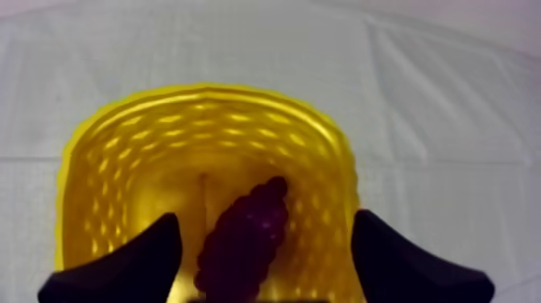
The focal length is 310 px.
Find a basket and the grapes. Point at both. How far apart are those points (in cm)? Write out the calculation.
Basket: at (121, 161), depth ~ 21.2 cm
Grapes: at (241, 238), depth ~ 21.1 cm
Gap across the image ~ 10.5 cm
Depth gap = 21.2 - 21.1 = 0.1 cm
Straight-line distance = sqrt(gap across the image**2 + depth gap**2) = sqrt(10.5**2 + 0.1**2) = 10.5 cm
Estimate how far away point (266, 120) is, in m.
0.22
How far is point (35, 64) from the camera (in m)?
0.26
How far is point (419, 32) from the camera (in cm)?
37.4
